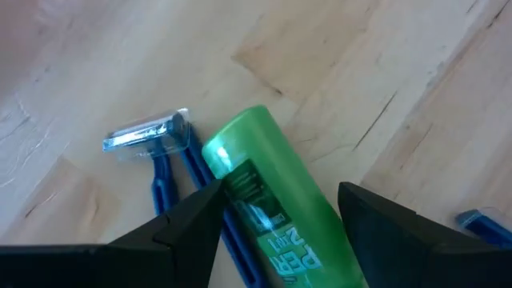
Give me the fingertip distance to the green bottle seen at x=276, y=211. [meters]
0.012 meters.
